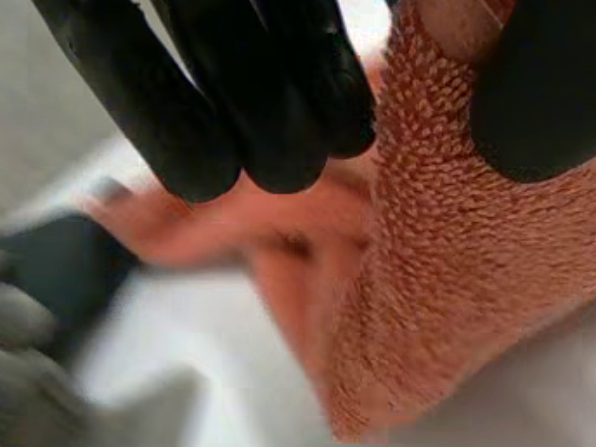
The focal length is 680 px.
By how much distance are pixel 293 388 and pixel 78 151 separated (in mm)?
430

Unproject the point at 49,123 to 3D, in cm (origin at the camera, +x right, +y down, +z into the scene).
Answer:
(-21.1, -8.6, 59.9)

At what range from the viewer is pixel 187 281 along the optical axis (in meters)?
0.347

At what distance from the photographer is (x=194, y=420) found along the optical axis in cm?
26.7

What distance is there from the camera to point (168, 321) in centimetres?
33.0

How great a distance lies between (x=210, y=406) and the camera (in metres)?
0.269

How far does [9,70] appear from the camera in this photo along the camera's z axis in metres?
0.573

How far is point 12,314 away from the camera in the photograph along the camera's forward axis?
281 millimetres

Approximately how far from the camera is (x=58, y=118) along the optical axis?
60.0 cm

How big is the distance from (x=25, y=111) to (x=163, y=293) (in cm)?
31.4

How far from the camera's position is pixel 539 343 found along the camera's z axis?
0.665 feet

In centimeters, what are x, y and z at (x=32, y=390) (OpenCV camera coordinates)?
(-9.5, 6.0, 25.7)

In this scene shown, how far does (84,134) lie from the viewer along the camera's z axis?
61.3 centimetres

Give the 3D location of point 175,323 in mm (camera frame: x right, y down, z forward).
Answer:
(-56, 46, 326)
